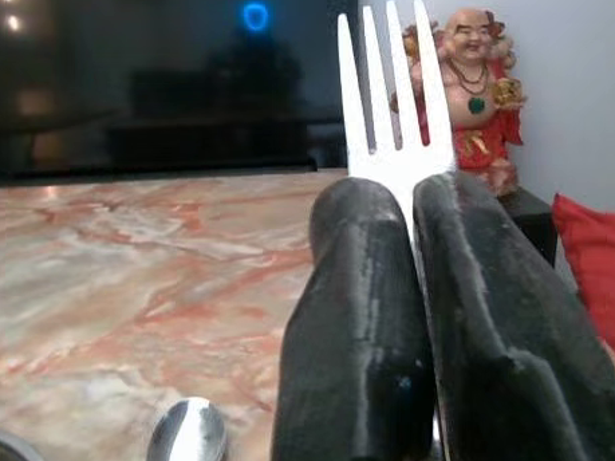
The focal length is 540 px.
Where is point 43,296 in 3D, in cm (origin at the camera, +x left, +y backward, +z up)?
(21.2, -43.8, -5.3)

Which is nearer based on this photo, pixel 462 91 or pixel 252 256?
pixel 252 256

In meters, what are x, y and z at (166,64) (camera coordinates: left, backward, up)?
(0.244, -0.927, 0.285)

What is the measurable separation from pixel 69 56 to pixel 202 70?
8.91 inches

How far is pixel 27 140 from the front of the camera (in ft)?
3.212

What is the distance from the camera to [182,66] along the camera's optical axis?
0.927m

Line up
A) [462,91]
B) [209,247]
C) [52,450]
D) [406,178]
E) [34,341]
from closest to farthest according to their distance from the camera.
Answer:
[406,178] < [52,450] < [34,341] < [209,247] < [462,91]

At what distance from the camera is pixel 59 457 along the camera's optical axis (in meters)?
0.255

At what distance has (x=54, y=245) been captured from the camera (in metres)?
0.543

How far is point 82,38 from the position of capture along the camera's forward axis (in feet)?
3.003

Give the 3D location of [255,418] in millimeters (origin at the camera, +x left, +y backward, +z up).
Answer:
(27, -276, -97)

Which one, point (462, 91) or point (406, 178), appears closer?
point (406, 178)

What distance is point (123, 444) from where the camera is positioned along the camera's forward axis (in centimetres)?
26.6

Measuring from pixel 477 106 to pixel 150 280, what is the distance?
2.210 ft

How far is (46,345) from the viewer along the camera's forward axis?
36.5 cm

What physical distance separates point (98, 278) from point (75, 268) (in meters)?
0.039

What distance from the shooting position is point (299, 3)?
896 millimetres

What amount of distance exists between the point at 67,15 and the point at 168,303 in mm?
707

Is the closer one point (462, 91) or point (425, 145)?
point (425, 145)

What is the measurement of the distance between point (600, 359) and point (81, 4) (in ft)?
3.311

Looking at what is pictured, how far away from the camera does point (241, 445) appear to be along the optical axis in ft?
0.840

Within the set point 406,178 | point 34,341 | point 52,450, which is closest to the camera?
point 406,178

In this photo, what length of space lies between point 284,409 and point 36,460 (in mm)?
186
